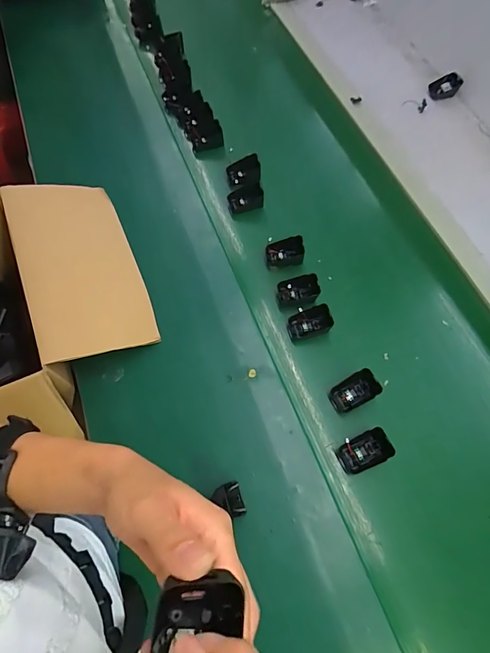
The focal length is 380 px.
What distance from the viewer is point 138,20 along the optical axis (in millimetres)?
1015

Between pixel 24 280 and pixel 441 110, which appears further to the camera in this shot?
pixel 441 110

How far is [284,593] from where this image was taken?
1.597ft

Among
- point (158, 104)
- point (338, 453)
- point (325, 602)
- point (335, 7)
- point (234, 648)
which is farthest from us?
point (335, 7)

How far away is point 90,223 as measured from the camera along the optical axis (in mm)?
681

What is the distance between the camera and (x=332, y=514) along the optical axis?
515 mm

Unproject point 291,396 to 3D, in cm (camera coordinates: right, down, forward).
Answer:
(7.1, 10.8, 59.1)

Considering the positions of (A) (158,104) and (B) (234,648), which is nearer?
(B) (234,648)

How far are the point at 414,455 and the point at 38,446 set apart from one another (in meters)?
0.531

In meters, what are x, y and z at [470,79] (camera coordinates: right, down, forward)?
(0.531, -0.582, 0.898)

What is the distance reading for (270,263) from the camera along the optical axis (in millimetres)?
694

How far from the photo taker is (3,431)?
0.296 meters

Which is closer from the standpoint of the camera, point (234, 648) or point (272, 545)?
point (234, 648)

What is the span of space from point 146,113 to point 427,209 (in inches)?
26.76

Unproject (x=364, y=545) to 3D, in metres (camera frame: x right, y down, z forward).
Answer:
(0.159, 0.294, 0.510)

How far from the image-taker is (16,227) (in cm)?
65.8

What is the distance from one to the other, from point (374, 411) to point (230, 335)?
0.262 m

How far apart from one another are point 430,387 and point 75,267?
2.102 feet

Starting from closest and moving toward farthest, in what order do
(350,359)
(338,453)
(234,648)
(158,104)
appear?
(234,648) < (338,453) < (350,359) < (158,104)

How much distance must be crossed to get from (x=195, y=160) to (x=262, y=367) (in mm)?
491

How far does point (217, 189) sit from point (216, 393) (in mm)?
418

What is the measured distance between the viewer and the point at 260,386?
23.27 inches

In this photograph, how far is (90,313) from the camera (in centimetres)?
68.7
